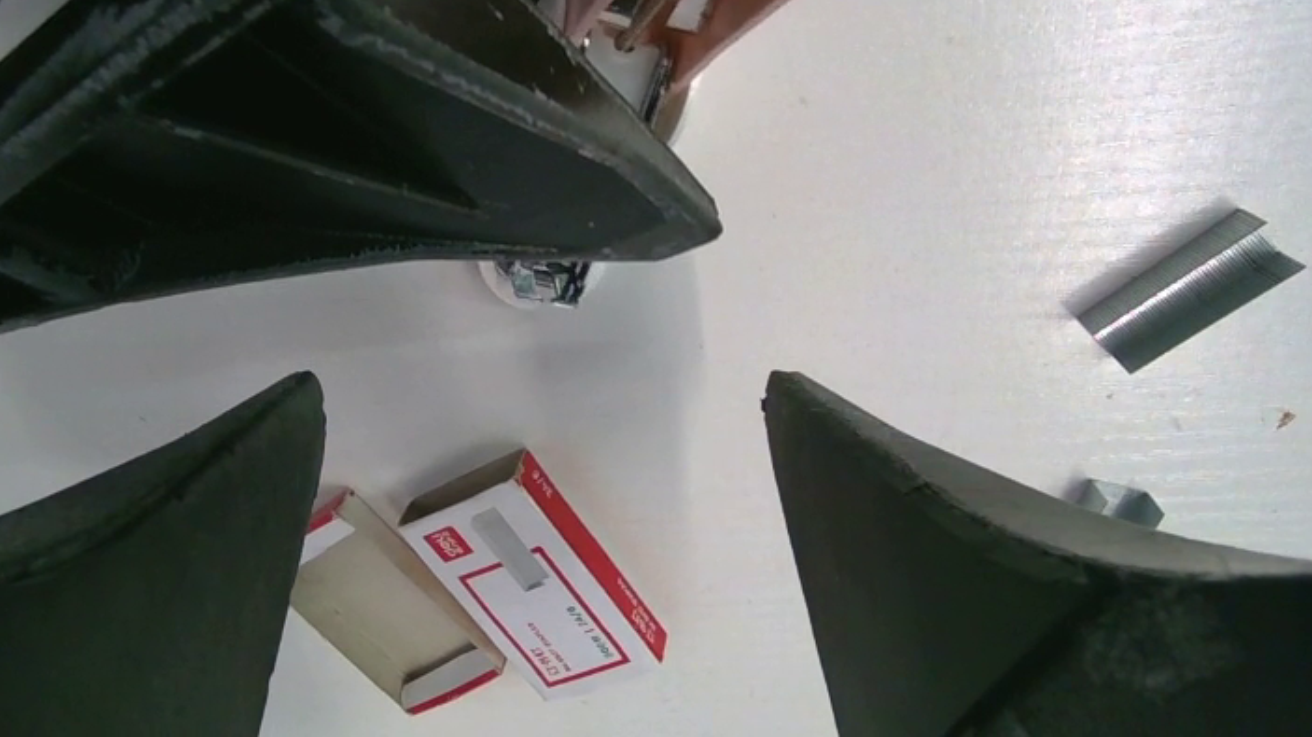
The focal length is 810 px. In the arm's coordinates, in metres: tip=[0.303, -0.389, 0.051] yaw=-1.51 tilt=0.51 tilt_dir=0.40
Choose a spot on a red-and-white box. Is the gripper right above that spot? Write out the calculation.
Red-and-white box: at (506, 545)
Going straight down, the gripper lands at: (575, 310)
Error right in the image ≈ -0.015 m
Error up in the image ≈ -0.060 m
Image right, in the arm's axes = (cos(yaw), sin(yaw)) = (cos(-1.51), sin(-1.51)) = (0.061, -0.998)
Image up, in the arm's axes = (-sin(yaw), cos(yaw)) = (0.998, 0.061)
Move = error right × image right + error up × image up = -0.015 × (0.061, -0.998) + (-0.060) × (0.998, 0.061) = (-0.061, 0.011) m
Goal = tip + move = (0.303, -0.389) + (-0.061, 0.011) = (0.242, -0.378) m
Distance to move = √((-0.061)² + 0.011²) = 0.062 m
Lined up (within 0.02 m)? 0.062 ≥ 0.02, so no
